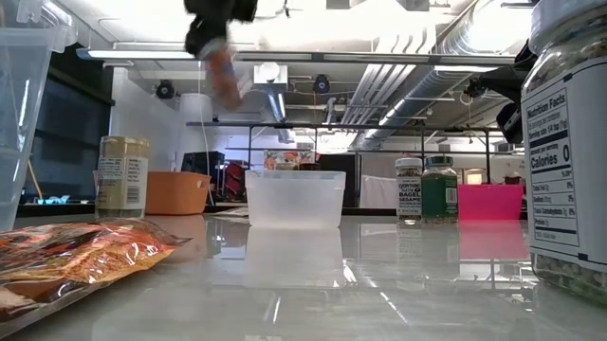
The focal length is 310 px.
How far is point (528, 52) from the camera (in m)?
0.427
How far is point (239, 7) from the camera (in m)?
0.495
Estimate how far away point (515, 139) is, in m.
0.429
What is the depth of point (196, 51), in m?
0.519
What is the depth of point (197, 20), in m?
0.469
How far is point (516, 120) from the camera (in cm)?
43.6
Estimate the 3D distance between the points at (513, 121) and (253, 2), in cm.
42.9
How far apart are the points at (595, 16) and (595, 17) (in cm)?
0.1
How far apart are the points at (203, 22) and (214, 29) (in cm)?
2.7
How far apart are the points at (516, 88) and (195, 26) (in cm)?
44.1
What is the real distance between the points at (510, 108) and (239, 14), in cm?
44.3
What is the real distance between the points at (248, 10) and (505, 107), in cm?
42.2
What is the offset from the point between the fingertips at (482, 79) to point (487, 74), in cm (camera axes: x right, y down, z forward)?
0.5, -0.5, -0.3
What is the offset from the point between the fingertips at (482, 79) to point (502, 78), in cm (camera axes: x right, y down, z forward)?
1.7, 0.3, -1.3
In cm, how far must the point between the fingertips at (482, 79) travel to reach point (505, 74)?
2.4
